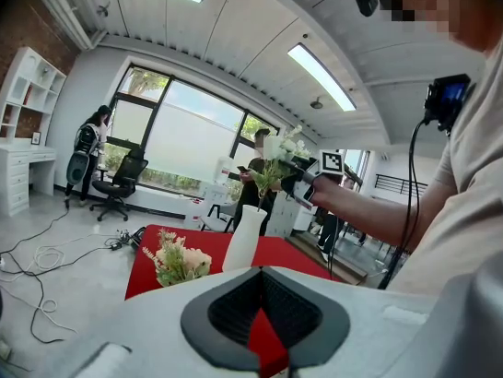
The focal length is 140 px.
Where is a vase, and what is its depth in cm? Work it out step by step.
Pixel: (244, 237)
Endpoints: (232, 237), (257, 245)
Span in the image = sqrt((257 - 232)^2 + (245 - 237)^2) = 26 px
True span: about 8.5 cm
Depth = focal length * true span / span in the image = 140 * 8.5 / 26 = 45.8 cm
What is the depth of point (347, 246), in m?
3.372
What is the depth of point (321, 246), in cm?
283.1
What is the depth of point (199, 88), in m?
2.217
